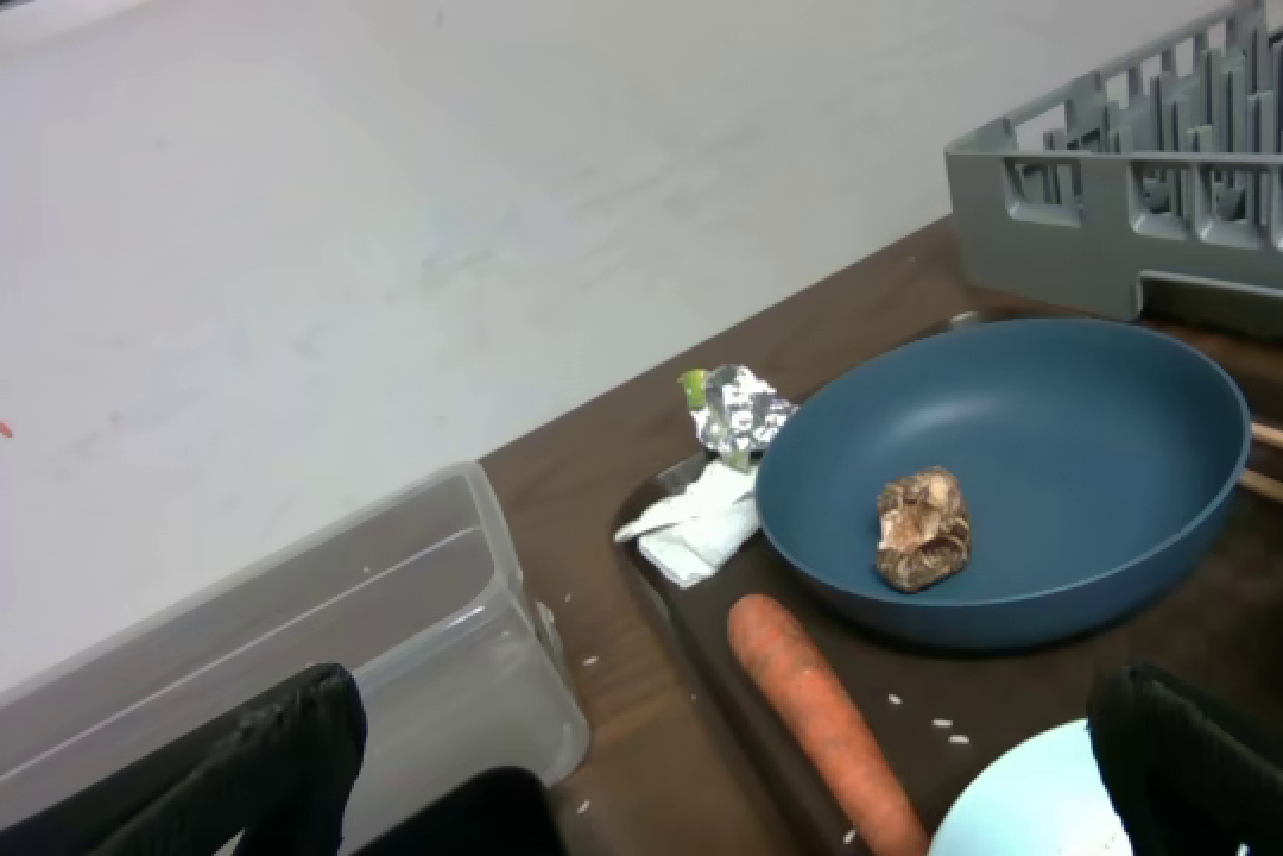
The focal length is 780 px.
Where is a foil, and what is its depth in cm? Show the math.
Location: (737, 407)
Edges: (701, 440), (753, 375)
Size in the image = √((753 − 701)² + (440 − 375)²) = 83 px
Actual size ≈ 5.2 cm
Depth = focal length × actual size ÷ size in the image = 780 × 5.2 ÷ 83 = 48.9 cm
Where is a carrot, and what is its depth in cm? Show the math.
Location: (775, 650)
Edges: (801, 747), (856, 709)
Size in the image = √((856 − 801)² + (747 − 709)²) = 67 px
Actual size ≈ 2.3 cm
Depth = focal length × actual size ÷ size in the image = 780 × 2.3 ÷ 67 = 26.8 cm
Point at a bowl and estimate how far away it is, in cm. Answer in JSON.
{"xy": [1075, 414], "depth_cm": 38.0}
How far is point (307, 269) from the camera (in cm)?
52.2
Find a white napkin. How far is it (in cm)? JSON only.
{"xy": [694, 526], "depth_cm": 40.5}
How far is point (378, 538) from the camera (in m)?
0.358
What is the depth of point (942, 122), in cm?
69.1
